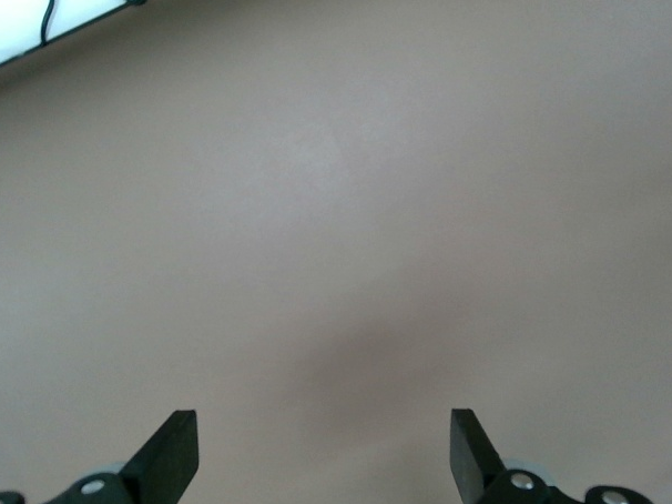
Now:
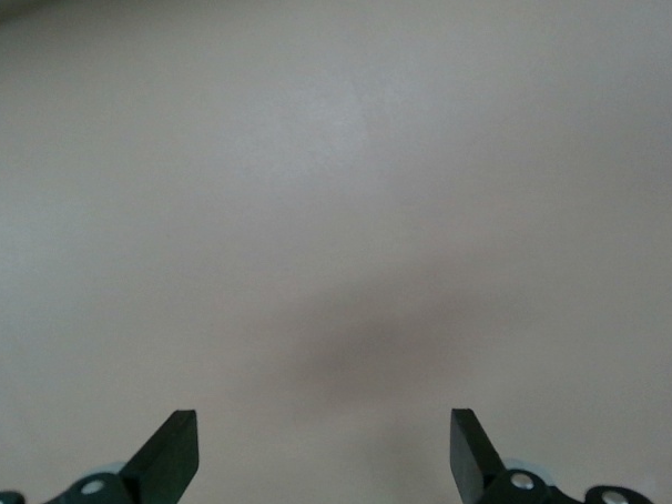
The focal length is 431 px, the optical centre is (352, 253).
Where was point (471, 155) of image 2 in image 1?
[452, 183]
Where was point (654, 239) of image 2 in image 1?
[637, 246]
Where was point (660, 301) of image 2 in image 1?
[651, 306]
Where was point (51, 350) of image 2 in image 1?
[49, 417]
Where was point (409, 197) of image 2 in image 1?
[396, 229]
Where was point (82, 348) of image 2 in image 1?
[81, 412]
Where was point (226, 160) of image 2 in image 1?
[213, 210]
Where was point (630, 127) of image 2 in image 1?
[600, 141]
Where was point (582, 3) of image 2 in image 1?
[540, 32]
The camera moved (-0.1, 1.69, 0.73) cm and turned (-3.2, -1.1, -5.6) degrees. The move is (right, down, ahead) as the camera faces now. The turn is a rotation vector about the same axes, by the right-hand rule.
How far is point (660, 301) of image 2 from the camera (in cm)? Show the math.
Same point in image 1: (651, 306)
Lens distortion: small
With the camera's turn undone = (651, 306) rotated by (3.2, 1.1, 5.6) degrees = (656, 312)
Parallax in y = 312 - 301 = 11 px
Pixels from centre = 312 - 253 = 59 px
Depth = (focal length * move down - pixels from centre * move ahead) / parallax = (431 * 1.69 - 59 * 0.73) / 11 = (728.39 - 43.07) / 11 = 685.32 / 11 = 62.3 cm
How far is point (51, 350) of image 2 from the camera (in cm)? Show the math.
Same point in image 1: (49, 417)
Lens distortion: small
With the camera's turn undone = (49, 417) rotated by (3.2, 1.1, 5.6) degrees = (53, 359)
Parallax in y = 359 - 350 = 9 px, too small to triangulate
Depth: about 64.1 cm
